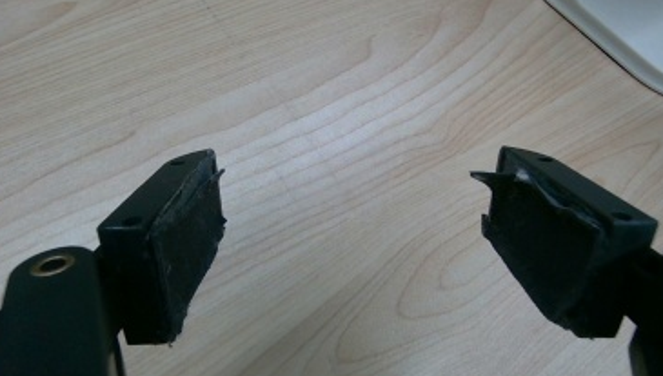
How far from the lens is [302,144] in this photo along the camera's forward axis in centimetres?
18.4

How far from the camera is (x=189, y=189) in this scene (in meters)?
0.087

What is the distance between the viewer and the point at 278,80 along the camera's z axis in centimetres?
20.0

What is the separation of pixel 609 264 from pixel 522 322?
9.7cm

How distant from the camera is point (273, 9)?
0.222 metres

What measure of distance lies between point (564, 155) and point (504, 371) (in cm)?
11.2

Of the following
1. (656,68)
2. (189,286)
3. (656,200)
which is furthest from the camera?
(656,68)

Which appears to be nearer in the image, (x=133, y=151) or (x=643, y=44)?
(x=133, y=151)

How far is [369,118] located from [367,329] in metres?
0.099

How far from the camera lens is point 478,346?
0.152 m

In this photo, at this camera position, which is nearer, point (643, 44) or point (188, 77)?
point (188, 77)

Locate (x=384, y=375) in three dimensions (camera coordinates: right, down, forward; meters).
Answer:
(0.019, 0.068, 0.144)

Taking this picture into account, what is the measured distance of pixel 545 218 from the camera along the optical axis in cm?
8.5

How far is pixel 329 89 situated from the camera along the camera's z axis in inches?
7.91

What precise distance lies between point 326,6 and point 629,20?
0.182 metres

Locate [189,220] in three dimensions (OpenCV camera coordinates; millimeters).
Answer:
(-31, 7, 86)

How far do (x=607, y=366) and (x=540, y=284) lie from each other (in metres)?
0.103

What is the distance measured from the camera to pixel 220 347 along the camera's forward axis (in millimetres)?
142

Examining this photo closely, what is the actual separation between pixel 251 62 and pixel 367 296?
0.429 ft

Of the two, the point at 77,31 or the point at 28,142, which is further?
the point at 77,31

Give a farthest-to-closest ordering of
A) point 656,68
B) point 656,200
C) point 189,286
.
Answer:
point 656,68 → point 656,200 → point 189,286

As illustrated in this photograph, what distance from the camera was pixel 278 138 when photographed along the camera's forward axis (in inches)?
7.26

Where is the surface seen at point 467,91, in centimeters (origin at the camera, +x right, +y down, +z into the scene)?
(7.3, -5.2, 21.1)
